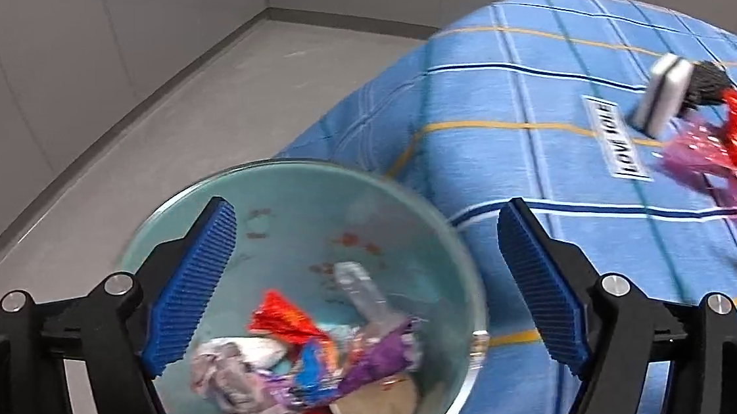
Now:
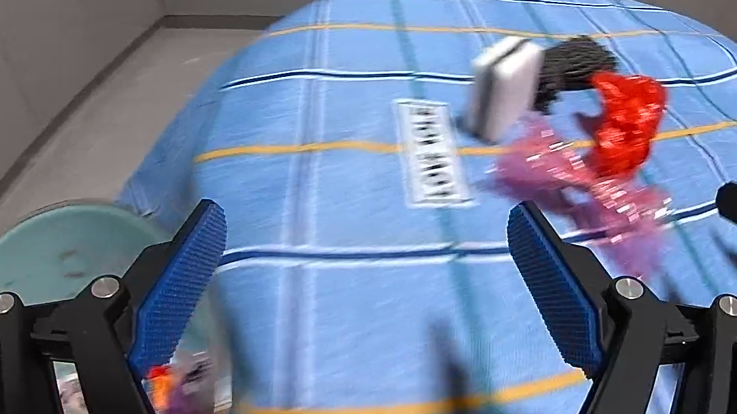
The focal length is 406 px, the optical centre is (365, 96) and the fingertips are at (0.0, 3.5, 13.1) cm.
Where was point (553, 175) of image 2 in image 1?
[709, 160]
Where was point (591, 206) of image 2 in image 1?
[725, 189]
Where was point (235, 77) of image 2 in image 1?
[436, 63]
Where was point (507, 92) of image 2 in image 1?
[670, 97]
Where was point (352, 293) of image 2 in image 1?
[589, 236]
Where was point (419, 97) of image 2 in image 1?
[597, 96]
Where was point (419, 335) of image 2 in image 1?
[638, 266]
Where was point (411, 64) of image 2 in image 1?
[584, 69]
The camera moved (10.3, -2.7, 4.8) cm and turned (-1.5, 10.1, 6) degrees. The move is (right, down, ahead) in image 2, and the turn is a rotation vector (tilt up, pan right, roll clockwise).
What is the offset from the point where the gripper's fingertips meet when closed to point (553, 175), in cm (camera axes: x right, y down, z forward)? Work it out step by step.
Match in image 1: (709, 160)
Lens distortion: large, but it has little effect on this depth
Without the rotation = (709, 160) rotated by (1.5, -10.1, -6) degrees = (604, 114)
Disparity in y = 114 − 175 = -61 px
Pixels from centre = 114 − 96 = 18 px
Depth = (focal length × move down − pixels from centre × move ahead) ÷ disparity = (406 × (-2.7) − 18 × 4.8) ÷ (-61) = (-1096.2 − 86.4) ÷ (-61) = -1182.6 ÷ (-61) = 19.4 cm
Right of the camera ≈ 9.9 cm
Down from the camera ≈ 4.2 cm
From the fingertips = (right, down, depth) − fingertips = (9.9, 4.2, 19.4) − (0.0, 3.5, 13.1) = (9.9, 0.7, 6.3) cm
Between the fingers? no
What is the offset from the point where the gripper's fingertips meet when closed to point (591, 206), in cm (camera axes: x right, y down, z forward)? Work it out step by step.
Match in image 1: (725, 189)
Lens distortion: too large to triangulate
Estimated depth ≈ 20.8 cm
Right of the camera ≈ 13.4 cm
Down from the camera ≈ 6.5 cm
From the fingertips = (right, down, depth) − fingertips = (13.4, 6.5, 20.8) − (0.0, 3.5, 13.1) = (13.4, 3.0, 7.7) cm
Between the fingers? no
